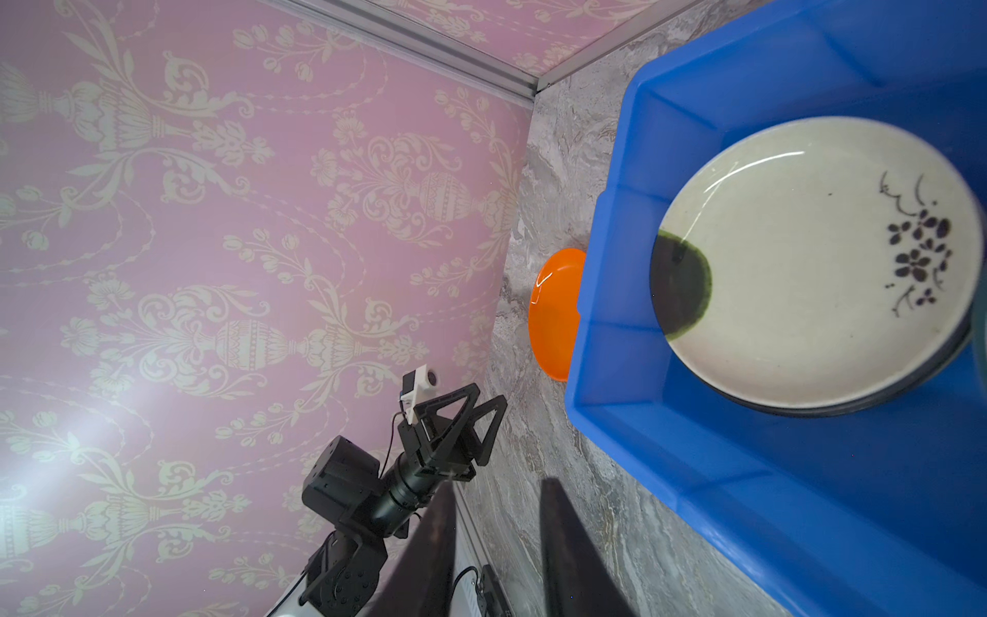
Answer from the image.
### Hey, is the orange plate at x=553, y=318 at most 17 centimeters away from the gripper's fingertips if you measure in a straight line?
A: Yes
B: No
B: No

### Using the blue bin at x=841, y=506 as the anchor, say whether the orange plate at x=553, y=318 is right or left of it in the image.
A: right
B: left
B: left

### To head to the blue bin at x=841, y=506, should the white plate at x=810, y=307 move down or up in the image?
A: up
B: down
B: down

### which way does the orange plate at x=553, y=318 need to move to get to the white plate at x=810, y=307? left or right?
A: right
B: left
A: right

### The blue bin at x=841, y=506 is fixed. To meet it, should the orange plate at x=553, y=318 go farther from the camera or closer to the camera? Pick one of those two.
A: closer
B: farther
A: closer

